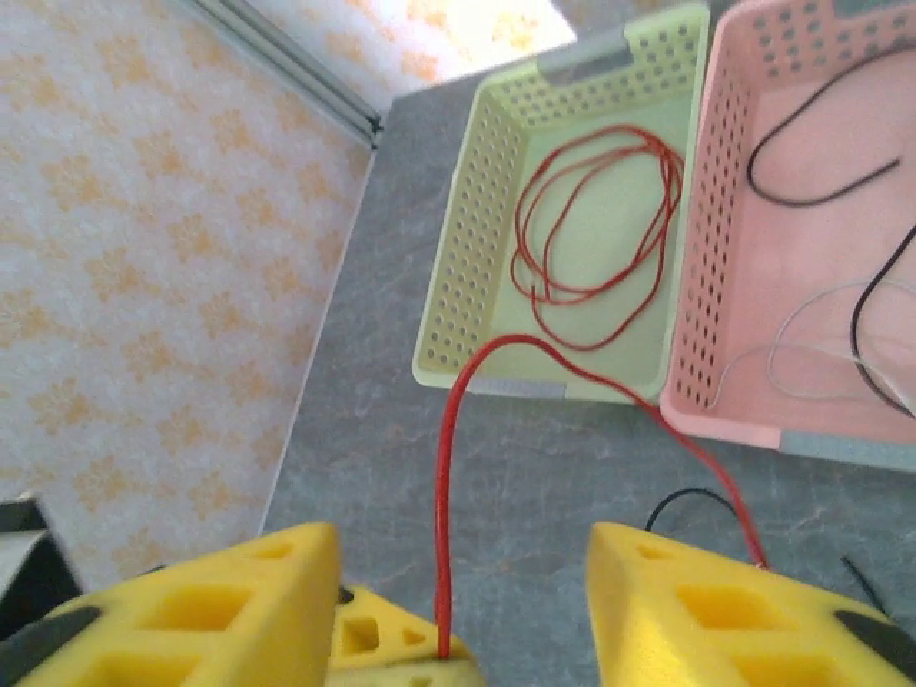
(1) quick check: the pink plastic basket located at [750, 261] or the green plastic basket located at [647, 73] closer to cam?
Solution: The pink plastic basket.
